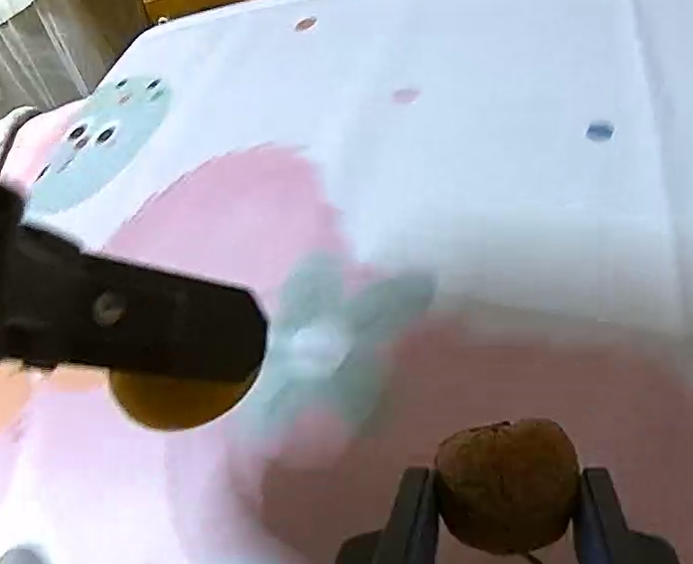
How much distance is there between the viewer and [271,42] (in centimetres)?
34.3

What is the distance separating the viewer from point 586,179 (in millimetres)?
208

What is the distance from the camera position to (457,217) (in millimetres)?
217

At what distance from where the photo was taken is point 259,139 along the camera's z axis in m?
0.285

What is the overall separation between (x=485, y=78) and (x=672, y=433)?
0.180 meters

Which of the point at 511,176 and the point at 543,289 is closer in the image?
the point at 543,289

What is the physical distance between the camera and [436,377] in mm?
182

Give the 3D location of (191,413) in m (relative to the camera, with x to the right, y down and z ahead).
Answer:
(-0.033, 0.026, 0.122)

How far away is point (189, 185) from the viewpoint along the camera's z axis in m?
0.281

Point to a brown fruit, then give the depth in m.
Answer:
(508, 485), 0.104 m

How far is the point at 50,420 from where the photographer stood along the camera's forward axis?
228 mm

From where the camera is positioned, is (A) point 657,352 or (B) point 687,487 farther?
(A) point 657,352

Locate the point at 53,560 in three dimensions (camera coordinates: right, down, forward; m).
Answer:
(-0.115, 0.096, 0.190)

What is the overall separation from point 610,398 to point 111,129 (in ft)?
1.034

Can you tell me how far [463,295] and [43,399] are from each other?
0.181 m

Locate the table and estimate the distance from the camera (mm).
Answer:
(603,61), 247 mm

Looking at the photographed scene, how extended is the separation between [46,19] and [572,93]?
4.460 feet

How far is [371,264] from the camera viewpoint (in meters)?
0.216

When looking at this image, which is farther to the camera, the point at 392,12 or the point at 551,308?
the point at 392,12
